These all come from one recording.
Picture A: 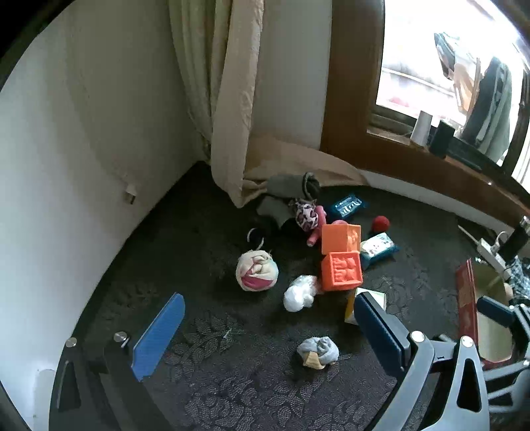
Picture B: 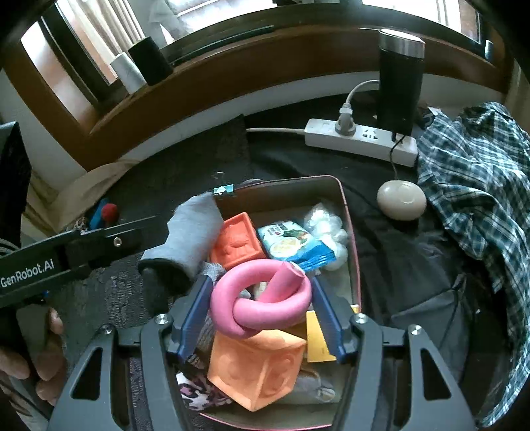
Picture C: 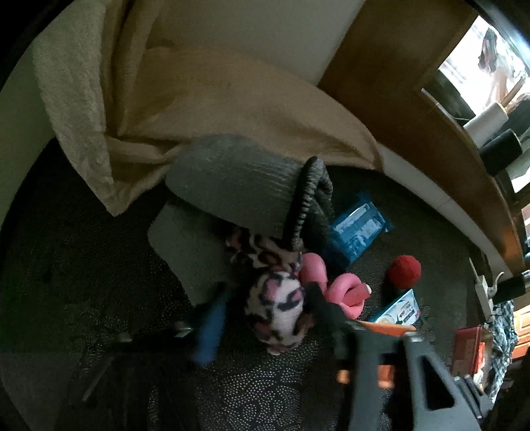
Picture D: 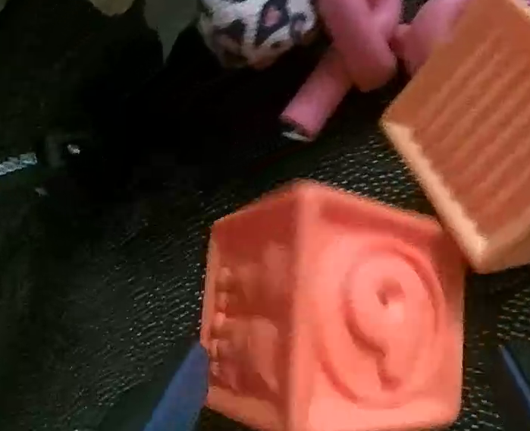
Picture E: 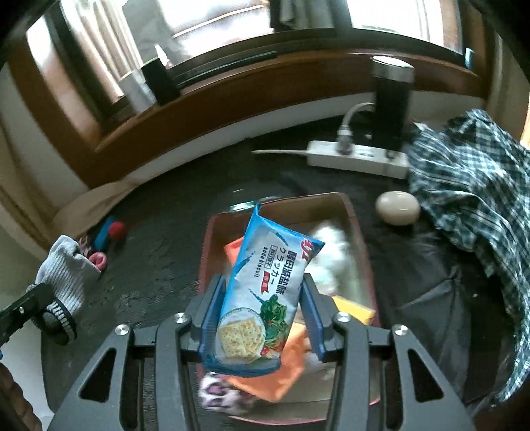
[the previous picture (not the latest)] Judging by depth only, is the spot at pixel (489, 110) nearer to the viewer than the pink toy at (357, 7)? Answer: Yes.
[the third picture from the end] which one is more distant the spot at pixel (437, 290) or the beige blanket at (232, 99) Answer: spot at pixel (437, 290)
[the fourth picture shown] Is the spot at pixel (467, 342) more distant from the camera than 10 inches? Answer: No.
